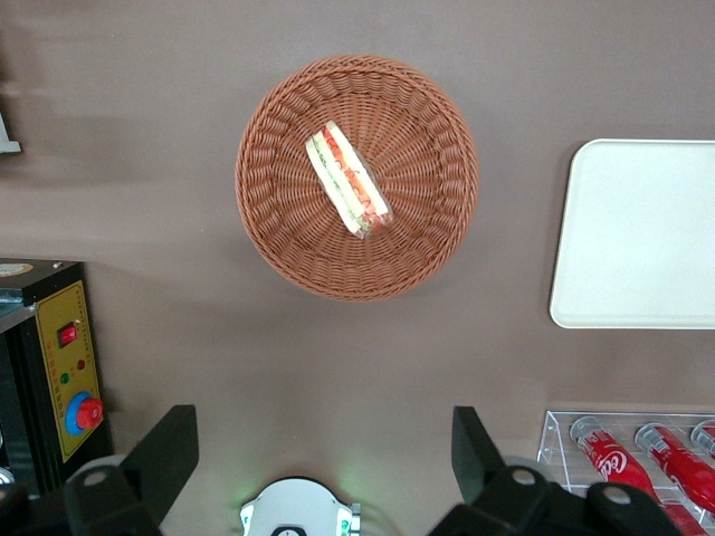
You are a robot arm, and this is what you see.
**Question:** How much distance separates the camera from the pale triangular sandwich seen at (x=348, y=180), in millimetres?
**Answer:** roughly 484mm

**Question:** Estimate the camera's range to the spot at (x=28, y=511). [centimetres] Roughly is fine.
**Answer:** roughly 10cm

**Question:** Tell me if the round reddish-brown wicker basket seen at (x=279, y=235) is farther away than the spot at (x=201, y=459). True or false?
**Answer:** false

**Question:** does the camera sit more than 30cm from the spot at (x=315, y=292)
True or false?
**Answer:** true

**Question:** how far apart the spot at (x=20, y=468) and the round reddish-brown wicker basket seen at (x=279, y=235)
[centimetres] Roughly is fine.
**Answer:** roughly 44cm

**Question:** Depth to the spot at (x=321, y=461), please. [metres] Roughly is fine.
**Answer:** roughly 0.71m

